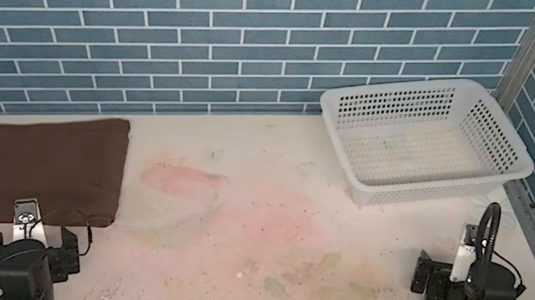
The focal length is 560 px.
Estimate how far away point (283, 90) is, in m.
1.23
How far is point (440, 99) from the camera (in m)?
1.18
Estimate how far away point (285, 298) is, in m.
0.96
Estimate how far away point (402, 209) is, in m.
1.08
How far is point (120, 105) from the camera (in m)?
1.26
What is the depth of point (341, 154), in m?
1.04
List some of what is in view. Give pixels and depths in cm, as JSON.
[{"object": "white plastic laundry basket", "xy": [392, 142], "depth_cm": 118.8}, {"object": "brown trousers", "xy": [75, 171], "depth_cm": 111.9}]
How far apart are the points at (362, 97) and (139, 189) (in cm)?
49.3
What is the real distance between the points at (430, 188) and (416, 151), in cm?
16.7
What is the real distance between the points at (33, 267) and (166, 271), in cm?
32.2
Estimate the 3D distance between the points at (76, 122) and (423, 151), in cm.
73.4
